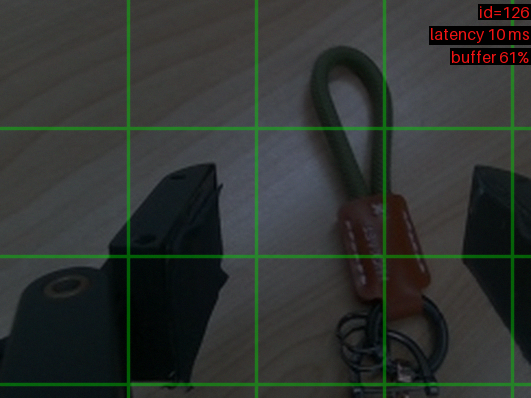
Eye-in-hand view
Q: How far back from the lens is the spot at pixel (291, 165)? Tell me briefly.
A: It's 170 millimetres away.
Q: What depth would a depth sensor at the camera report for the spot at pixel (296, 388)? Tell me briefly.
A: Looks like 140 millimetres.
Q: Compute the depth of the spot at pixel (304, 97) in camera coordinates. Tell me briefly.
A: Maybe 182 millimetres.
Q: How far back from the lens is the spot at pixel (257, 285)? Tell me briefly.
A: Close to 152 millimetres.
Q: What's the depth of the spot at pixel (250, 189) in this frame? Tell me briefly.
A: Maybe 165 millimetres.
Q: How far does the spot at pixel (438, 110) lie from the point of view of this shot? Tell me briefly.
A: Depth: 184 millimetres.
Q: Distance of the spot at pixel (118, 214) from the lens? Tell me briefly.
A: That's 158 millimetres.
